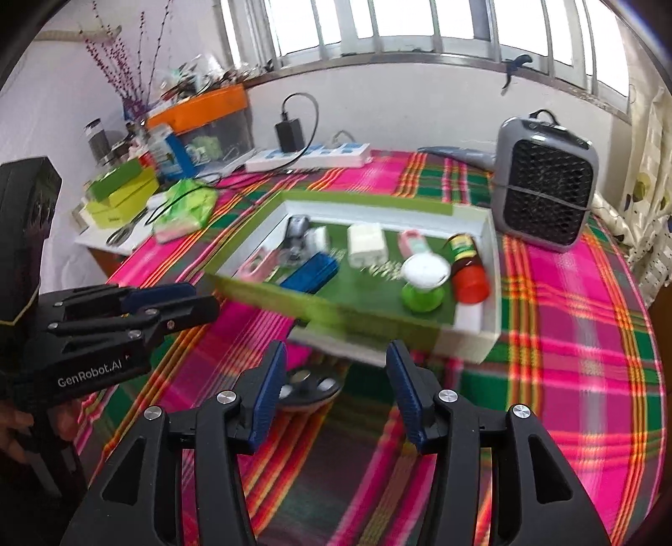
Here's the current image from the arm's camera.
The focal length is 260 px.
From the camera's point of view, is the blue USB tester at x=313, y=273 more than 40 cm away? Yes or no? No
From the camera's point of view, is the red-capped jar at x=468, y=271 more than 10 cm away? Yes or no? Yes
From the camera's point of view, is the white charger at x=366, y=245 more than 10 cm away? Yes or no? Yes
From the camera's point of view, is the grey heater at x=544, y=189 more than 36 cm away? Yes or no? No
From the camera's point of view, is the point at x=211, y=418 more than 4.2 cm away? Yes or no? Yes
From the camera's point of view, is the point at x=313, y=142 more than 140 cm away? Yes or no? No
